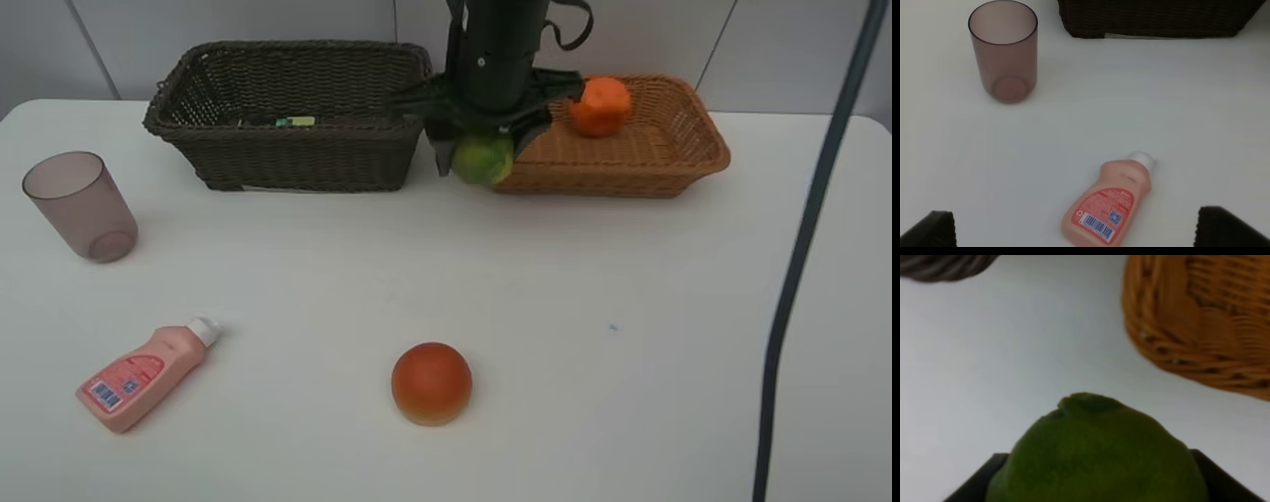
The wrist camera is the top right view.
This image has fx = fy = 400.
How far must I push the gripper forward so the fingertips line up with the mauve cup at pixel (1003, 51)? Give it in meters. For the fingertips to be even with the mauve cup at pixel (1003, 51), the arm must advance 0.281 meters.
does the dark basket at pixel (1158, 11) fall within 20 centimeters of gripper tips No
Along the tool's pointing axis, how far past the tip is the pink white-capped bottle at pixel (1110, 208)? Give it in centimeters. The forward offset of the pink white-capped bottle at pixel (1110, 208) from the gripper's fingertips along the gripper's pointing direction is 20.1 centimeters.
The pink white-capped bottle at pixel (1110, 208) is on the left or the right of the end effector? To reach the pink white-capped bottle at pixel (1110, 208), the hand has to go right.
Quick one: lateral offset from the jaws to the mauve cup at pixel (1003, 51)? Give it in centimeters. The TCP must translate sideways to align with the mauve cup at pixel (1003, 51), by 6.0 centimeters left.
